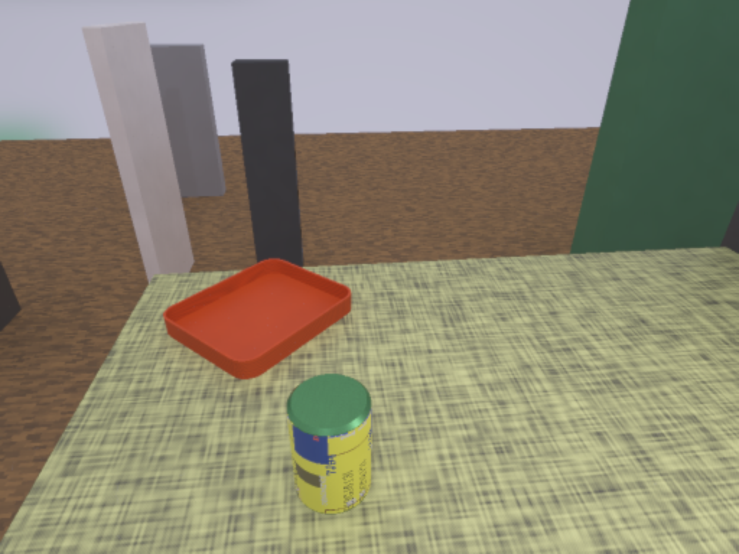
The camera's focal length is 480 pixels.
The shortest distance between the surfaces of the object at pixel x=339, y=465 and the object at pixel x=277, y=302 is 14.7 cm.
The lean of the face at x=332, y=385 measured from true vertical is 90°.
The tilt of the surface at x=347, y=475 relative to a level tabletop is 90°.
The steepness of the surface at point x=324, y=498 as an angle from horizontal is 90°.
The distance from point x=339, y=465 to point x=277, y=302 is 38.0 cm.
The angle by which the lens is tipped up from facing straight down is 60°.
